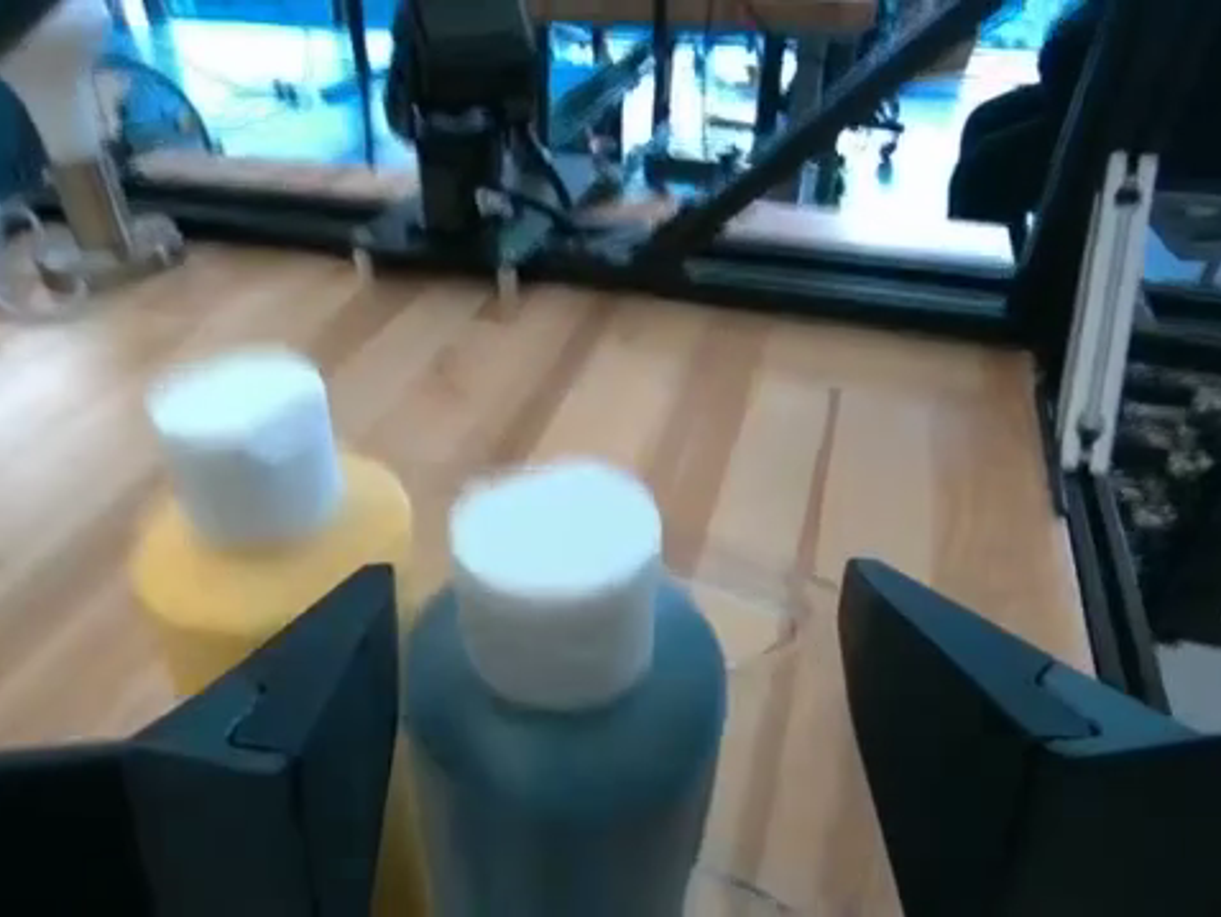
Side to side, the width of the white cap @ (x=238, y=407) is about 3 centimetres.
